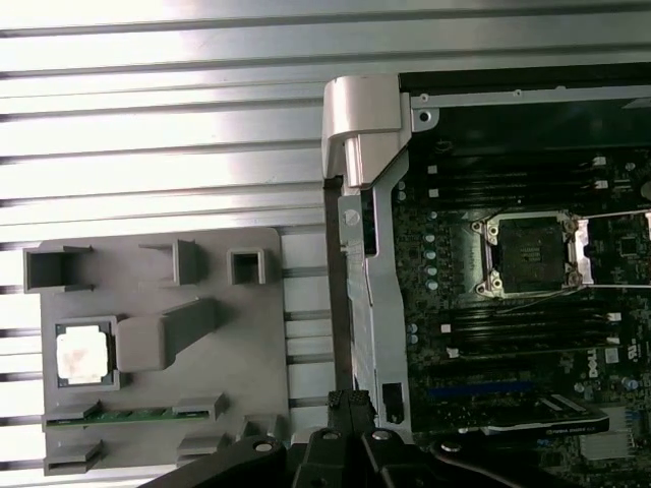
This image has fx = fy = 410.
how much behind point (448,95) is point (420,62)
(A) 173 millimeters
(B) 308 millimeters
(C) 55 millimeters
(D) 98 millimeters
A
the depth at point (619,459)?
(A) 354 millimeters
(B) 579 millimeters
A
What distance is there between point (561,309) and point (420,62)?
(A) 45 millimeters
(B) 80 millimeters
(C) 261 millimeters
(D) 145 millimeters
C
